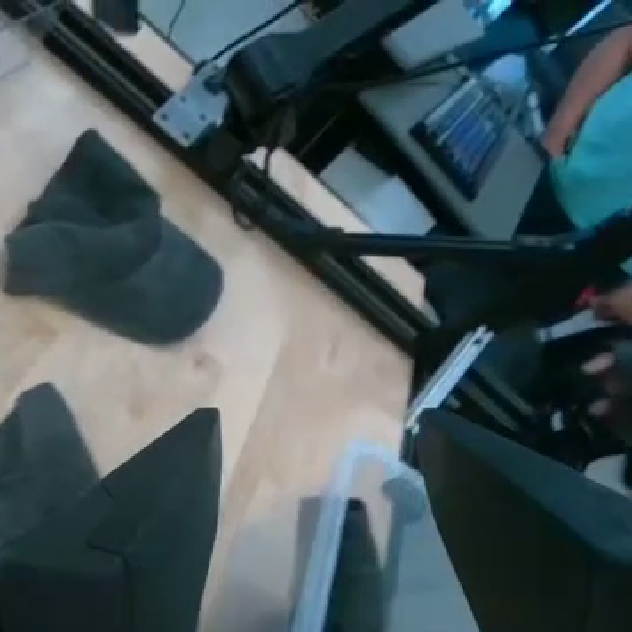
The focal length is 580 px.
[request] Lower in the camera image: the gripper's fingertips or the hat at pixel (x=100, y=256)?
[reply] The gripper's fingertips.
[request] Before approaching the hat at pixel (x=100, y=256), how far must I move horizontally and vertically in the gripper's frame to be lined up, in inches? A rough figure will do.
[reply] Left: 5 inches, down: 2 inches.
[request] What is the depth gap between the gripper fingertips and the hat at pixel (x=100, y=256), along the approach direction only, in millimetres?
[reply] 347 millimetres.
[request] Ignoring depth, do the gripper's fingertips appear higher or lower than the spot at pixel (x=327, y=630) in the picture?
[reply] Higher.
